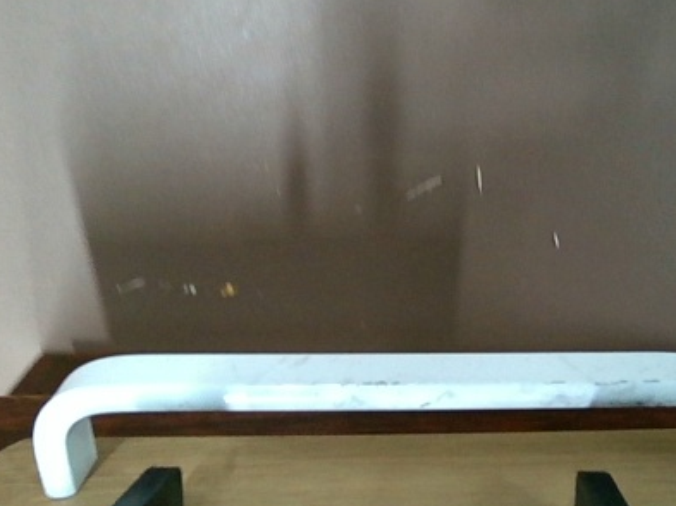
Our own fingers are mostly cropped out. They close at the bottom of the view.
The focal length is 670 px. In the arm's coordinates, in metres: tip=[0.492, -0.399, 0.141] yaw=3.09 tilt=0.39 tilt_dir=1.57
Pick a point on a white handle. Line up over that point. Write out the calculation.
White handle: pixel (384, 377)
Where the gripper would land: (381, 488)
Offset right in the picture ≈ 0.001 m
Offset up in the picture ≈ 0.018 m
Picture right, in the arm's axes = (cos(yaw), sin(yaw)) = (cos(3.09), sin(3.09)) = (-0.999, 0.052)
Picture up, in the arm's axes = (-sin(yaw), cos(yaw)) = (-0.052, -0.999)
Move = offset right * picture right + offset up * picture up = 0.001 * (-0.999, 0.052) + 0.018 * (-0.052, -0.999) = (-0.002, -0.018) m
Goal = tip + move = (0.492, -0.399) + (-0.002, -0.018) = (0.490, -0.417) m
Distance to move = sqrt((-0.002)^2 + (-0.018)^2) = 0.018 m
Already lined up (within 0.02 m)? 0.018 < 0.02, so yes
